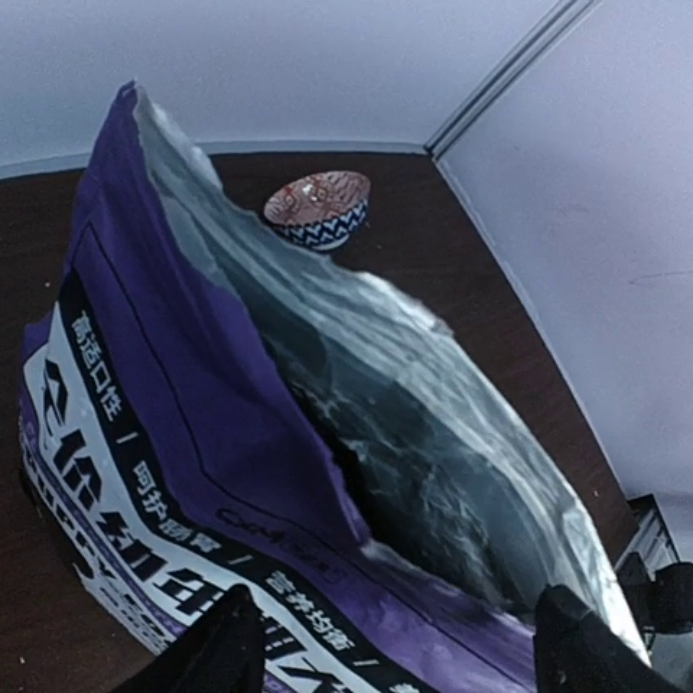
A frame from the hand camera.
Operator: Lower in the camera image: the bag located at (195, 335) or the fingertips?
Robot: the fingertips
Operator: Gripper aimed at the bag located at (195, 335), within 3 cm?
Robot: no
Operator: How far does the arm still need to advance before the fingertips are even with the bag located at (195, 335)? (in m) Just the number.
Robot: 0.030
